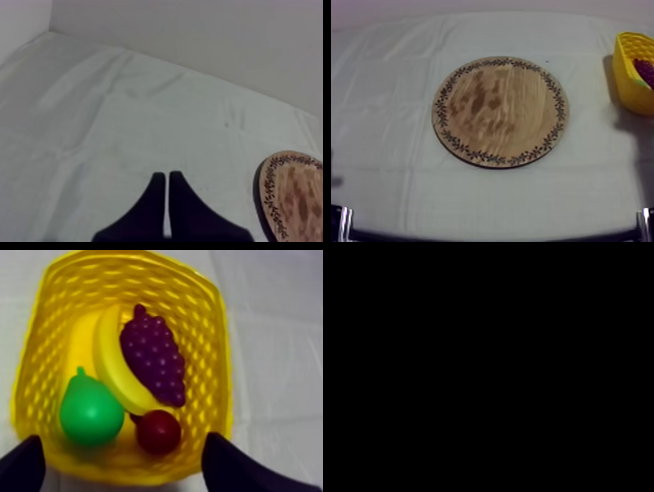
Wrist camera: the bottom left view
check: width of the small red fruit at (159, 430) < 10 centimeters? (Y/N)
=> Y
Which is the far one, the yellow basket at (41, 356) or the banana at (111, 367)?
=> the banana
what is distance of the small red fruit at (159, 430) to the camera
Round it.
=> 10 inches
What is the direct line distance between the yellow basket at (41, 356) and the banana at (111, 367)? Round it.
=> 3 inches
